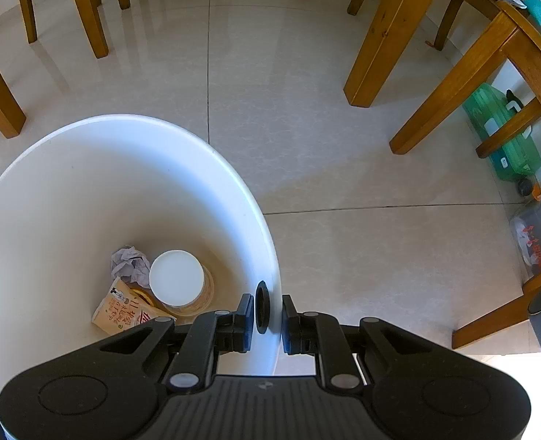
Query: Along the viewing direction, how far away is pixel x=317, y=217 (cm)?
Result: About 36.6 centimetres
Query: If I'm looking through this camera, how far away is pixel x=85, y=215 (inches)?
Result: About 6.8 inches
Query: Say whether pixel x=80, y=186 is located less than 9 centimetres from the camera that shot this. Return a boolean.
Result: False
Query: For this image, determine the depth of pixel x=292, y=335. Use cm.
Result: About 9.3 centimetres
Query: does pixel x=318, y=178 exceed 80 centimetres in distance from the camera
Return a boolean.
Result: False
